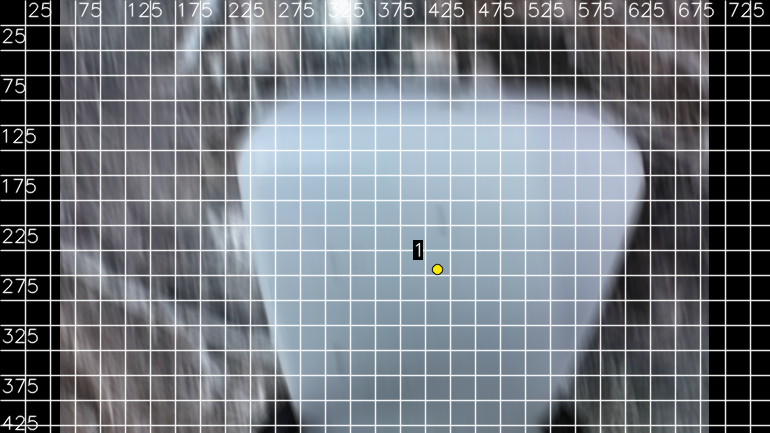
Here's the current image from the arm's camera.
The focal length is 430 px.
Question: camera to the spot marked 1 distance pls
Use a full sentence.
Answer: The distance from the camera to the spot marked 1 comes out to 55 mm.

